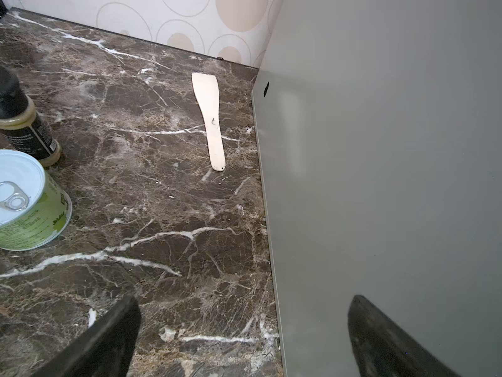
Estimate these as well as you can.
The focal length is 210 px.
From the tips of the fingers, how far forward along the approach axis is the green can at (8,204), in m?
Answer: 0.100 metres
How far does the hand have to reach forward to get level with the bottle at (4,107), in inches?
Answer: 5.5 inches
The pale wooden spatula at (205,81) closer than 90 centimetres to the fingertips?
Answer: yes
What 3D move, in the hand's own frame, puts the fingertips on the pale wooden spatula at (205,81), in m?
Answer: 0.069 metres left, 0.078 metres up and 0.399 metres forward
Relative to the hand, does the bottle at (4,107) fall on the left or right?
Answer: left
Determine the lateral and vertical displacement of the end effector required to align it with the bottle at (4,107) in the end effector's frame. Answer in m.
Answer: 0.212 metres left and 0.064 metres up
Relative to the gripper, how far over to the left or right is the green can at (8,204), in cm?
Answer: 20.3 centimetres left
